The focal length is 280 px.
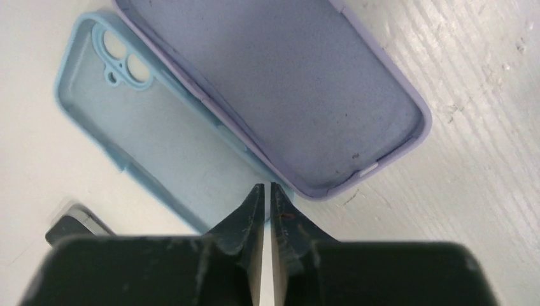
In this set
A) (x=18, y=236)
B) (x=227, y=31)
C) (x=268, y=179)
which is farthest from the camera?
(x=18, y=236)

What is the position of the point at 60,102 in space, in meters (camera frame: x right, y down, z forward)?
(-0.133, -0.033, 0.172)

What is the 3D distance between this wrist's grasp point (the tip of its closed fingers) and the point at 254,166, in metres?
0.015

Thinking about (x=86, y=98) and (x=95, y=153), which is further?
(x=95, y=153)

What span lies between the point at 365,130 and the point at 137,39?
0.125 meters

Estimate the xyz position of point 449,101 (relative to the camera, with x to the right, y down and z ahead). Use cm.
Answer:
(7.8, -2.3, 11.8)

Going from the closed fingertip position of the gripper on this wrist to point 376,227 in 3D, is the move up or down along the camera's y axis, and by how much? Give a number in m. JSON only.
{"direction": "down", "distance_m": 0.024}

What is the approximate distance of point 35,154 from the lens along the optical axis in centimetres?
21.5

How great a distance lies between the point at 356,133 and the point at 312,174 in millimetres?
33

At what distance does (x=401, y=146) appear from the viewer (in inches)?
5.22

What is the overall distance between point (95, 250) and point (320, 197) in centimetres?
12.7

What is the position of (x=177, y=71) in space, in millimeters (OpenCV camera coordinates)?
(-47, -43, 139)

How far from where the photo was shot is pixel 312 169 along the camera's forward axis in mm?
150

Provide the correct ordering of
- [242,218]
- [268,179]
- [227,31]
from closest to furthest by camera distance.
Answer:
[242,218]
[227,31]
[268,179]

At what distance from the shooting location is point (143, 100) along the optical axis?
0.156 m

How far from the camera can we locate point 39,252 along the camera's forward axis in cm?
29.0

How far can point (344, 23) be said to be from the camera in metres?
0.115

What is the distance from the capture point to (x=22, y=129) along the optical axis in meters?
0.206

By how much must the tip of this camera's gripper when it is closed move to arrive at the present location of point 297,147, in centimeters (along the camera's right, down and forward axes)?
(1.6, -2.2, -0.3)

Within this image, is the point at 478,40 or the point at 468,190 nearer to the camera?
the point at 478,40

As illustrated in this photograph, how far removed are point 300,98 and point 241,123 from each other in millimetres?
34

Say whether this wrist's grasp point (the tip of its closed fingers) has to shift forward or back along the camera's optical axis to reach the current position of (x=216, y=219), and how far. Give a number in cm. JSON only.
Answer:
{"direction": "forward", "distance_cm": 3.4}

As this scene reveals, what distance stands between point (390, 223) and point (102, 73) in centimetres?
18.6

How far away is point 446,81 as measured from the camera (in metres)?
0.115

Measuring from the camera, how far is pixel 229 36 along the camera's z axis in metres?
0.130

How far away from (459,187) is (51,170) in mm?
282

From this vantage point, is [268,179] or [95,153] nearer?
[268,179]
